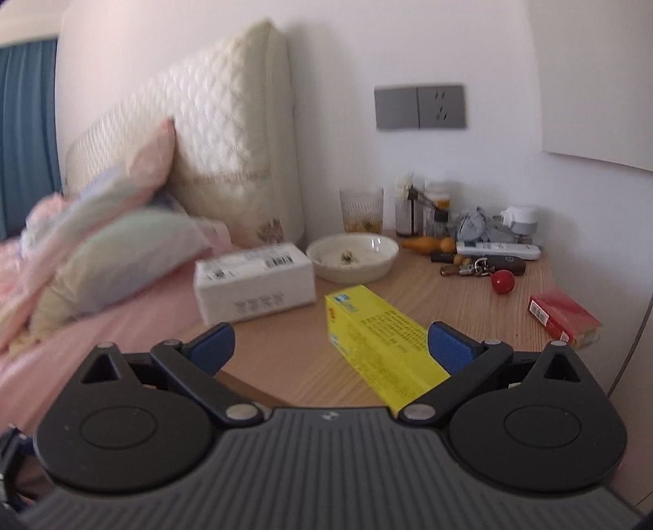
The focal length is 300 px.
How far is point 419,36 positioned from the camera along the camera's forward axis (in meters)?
0.434

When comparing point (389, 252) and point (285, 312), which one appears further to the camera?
point (389, 252)

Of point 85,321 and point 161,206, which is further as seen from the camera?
point 161,206

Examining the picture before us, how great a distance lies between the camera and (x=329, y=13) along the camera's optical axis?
19.23 inches

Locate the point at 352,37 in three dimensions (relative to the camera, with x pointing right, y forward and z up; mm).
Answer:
(43, 493, 427)

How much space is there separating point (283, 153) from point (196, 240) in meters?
0.259

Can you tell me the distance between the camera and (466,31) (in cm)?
38.9

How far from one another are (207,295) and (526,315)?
349 millimetres

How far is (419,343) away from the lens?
0.642 feet

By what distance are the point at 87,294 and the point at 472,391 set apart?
1.699 ft

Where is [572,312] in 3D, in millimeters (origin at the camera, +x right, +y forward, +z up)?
(248, 235, -62)

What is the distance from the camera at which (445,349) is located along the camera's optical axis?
0.110 m

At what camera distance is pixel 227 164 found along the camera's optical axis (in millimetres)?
579

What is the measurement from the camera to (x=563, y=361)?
0.070 metres

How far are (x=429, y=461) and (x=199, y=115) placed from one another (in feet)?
2.323

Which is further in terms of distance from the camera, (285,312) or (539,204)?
(539,204)

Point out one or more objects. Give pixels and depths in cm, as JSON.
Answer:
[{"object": "white rectangular tissue pack", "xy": [255, 281], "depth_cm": 31.9}, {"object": "long yellow cardboard box", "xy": [380, 347], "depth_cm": 20.1}]

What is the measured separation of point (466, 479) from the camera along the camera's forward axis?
0.119 feet
